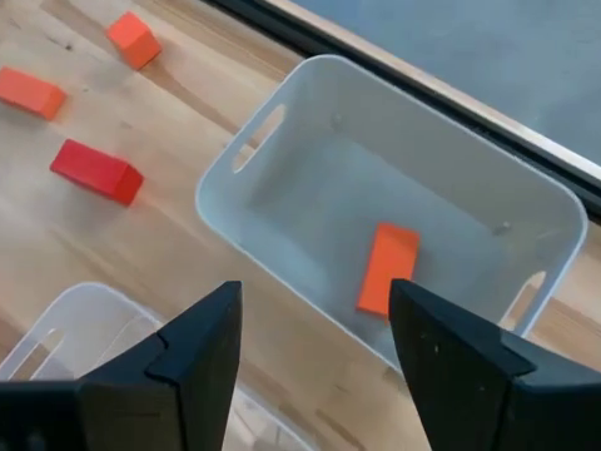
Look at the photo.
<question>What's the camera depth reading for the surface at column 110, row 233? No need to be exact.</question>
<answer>0.32 m</answer>
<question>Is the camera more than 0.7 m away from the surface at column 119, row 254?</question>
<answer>nope</answer>
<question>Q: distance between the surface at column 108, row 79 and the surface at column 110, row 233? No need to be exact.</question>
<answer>0.15 m</answer>
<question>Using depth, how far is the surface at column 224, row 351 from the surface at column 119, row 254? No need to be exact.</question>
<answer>0.26 m</answer>
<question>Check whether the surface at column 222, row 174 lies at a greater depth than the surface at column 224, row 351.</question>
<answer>yep</answer>
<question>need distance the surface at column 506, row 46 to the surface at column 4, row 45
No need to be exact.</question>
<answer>1.44 m</answer>
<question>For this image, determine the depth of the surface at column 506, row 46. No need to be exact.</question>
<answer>1.36 m</answer>
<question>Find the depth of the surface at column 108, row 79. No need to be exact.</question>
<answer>0.37 m</answer>
